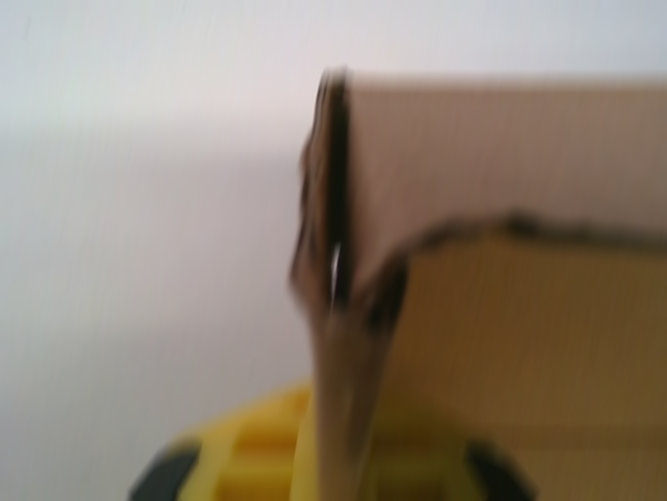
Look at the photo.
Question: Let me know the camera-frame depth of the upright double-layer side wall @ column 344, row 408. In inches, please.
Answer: 3.0 in

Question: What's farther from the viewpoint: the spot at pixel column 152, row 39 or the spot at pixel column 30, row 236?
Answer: the spot at pixel column 152, row 39

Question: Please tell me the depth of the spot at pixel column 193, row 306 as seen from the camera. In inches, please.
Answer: 5.6 in

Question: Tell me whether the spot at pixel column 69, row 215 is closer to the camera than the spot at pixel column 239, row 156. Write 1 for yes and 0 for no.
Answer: 1

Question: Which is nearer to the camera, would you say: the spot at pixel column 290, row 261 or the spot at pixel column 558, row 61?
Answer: the spot at pixel column 290, row 261

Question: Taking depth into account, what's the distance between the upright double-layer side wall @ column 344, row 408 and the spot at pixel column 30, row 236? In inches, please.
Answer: 5.4 in

